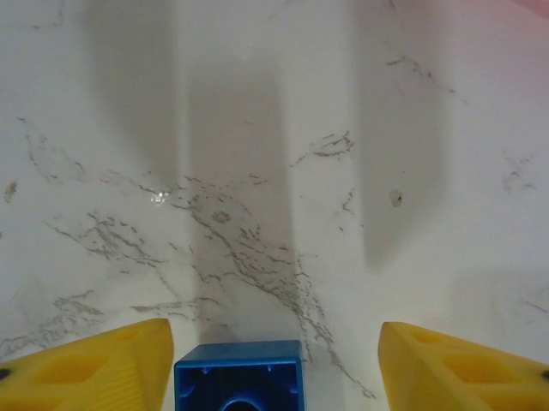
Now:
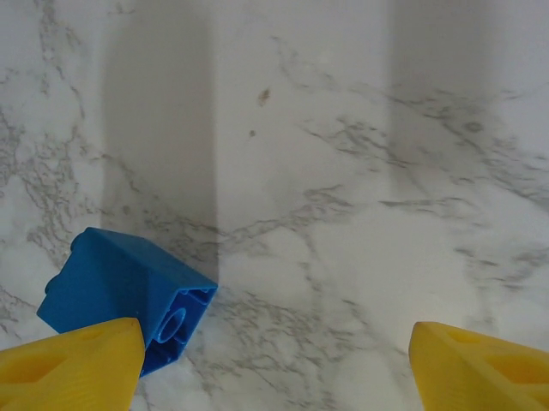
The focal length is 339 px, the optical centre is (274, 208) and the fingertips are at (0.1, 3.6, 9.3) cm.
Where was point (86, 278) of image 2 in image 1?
out of view
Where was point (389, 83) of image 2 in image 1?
[139, 171]
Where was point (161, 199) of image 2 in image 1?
out of view
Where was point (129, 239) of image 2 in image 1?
out of view
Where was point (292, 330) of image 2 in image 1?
out of view
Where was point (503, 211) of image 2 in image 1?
[248, 309]
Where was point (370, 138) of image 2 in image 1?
[121, 235]
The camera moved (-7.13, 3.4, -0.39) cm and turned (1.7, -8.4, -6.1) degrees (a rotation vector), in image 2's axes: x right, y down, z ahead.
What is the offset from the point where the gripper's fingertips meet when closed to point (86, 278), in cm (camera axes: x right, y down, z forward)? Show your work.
In image 1: out of view, so can't triangulate
Depth by eye ≈ 10.2 cm
Right of the camera = (x - centre x) * depth / focal length = (86 - 274) * 10.2 / 339 = -5.7 cm
Down from the camera = (y - centre y) * depth / focal length = (278 - 208) * 10.2 / 339 = 2.1 cm
Offset = (right, down, depth) - fingertips = (-5.7, 2.1, 10.2) - (0.1, 3.6, 9.3) = (-5.8, -1.5, 0.9) cm
Between the fingers? no
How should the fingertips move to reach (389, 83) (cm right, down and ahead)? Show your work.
In image 1: (139, 171)
Lens distortion: small
Corrected for the turn = (139, 171) rotated by (-1.7, 8.4, 6.1) degrees = (198, 172)
Disparity in x = 198 - 389 = -191 px
Pixels from centre = 198 - 274 = -76 px
Depth = (focal length * move right - pixels from centre * move ahead) / disparity = (339 * (-7.13) - (-76) * (-0.39)) / (-191) = (-2417.07 - 29.64) / (-191) = -2446.71 / (-191) = 12.8 cm
Right of the camera = (x - centre x) * depth / focal length = (389 - 274) * 12.8 / 339 = 4.3 cm
Down from the camera = (y - centre y) * depth / focal length = (83 - 208) * 12.8 / 339 = -4.7 cm
Offset = (right, down, depth) - fingertips = (4.3, -4.7, 12.8) - (0.1, 3.6, 9.3) = (4.2, -8.3, 3.5) cm
Between the fingers? no
